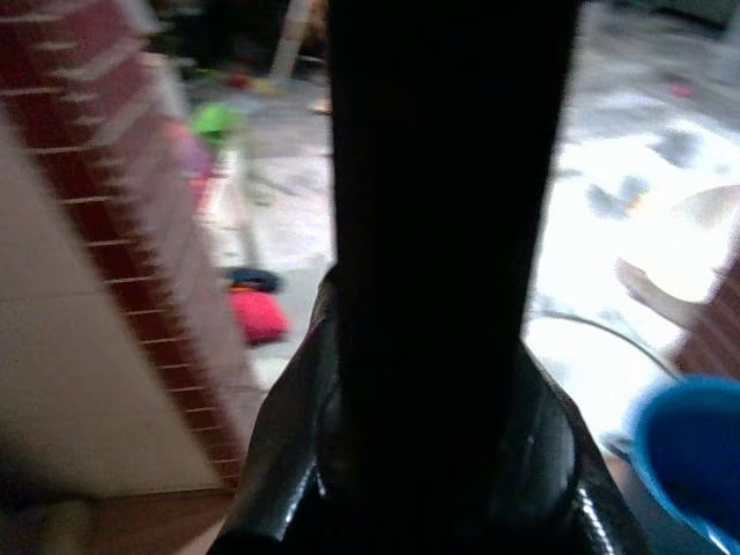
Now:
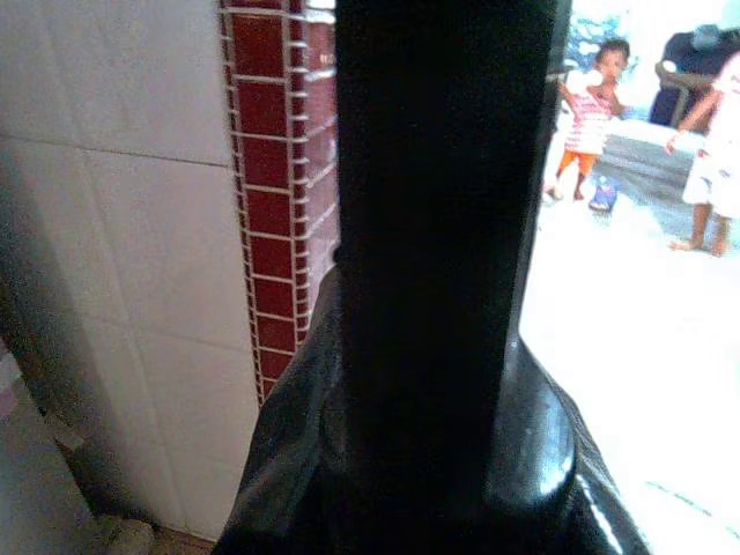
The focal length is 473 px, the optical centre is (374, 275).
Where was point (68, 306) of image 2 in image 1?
out of view
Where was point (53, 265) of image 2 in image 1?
out of view
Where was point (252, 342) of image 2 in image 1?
[94, 283]
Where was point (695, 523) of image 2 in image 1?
[584, 333]
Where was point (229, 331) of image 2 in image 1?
[65, 279]
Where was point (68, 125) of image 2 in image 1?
out of view
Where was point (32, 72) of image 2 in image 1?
out of view
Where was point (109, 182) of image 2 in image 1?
out of view
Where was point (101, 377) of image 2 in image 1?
out of view
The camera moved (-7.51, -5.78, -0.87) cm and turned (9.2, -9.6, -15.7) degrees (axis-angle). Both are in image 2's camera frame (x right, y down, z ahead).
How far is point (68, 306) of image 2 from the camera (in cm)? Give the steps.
Match in image 1: out of view, so can't triangulate
Depth by eye: about 63.2 cm
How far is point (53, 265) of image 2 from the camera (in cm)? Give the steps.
Match in image 1: out of view, so can't triangulate
Depth by eye: about 59.7 cm
